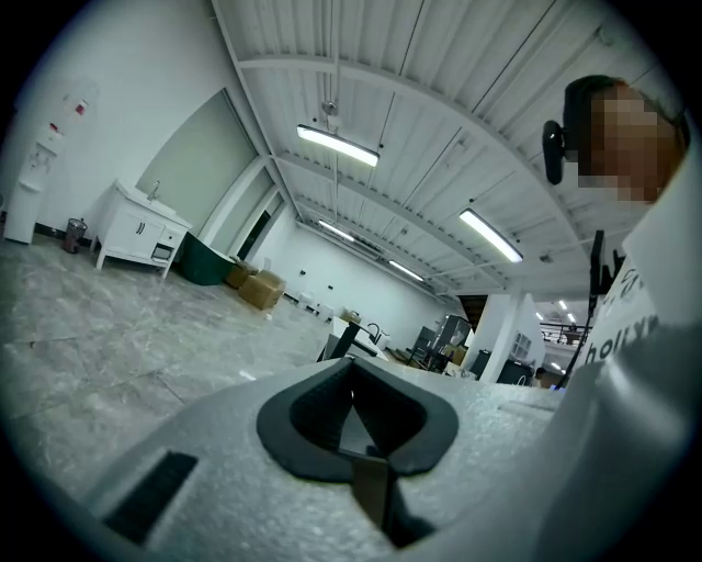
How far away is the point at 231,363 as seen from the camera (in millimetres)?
1209

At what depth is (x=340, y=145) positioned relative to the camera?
175.6 centimetres

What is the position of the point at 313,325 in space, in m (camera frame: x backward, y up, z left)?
(-4.094, -1.247, 0.980)

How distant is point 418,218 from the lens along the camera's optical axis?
288.4cm

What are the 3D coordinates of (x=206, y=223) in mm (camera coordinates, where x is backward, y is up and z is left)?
(-2527, 1043, 2807)

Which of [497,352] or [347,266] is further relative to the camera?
[347,266]

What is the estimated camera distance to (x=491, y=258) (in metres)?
2.69

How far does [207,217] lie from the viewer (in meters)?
2.51

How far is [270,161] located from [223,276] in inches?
104.12

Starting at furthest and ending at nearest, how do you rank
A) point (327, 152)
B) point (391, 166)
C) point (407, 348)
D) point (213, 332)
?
point (407, 348)
point (327, 152)
point (391, 166)
point (213, 332)

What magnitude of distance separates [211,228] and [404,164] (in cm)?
351.3

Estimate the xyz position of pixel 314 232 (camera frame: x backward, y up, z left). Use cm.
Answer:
(-528.3, 148.2, 122.4)

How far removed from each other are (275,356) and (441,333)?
15.520 ft

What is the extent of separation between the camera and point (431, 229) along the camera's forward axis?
2.89 m

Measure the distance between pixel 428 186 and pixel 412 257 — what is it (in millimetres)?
2697

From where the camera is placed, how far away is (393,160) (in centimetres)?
201.9

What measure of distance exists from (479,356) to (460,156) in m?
3.81

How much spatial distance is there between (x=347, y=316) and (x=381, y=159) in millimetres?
4165

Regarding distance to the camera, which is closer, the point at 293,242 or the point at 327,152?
the point at 327,152

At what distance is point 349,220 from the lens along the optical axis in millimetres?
4531

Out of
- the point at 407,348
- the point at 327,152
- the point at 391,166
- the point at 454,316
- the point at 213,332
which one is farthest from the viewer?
the point at 407,348

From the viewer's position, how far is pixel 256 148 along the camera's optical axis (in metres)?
2.51

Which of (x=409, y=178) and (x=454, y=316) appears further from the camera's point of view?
(x=454, y=316)
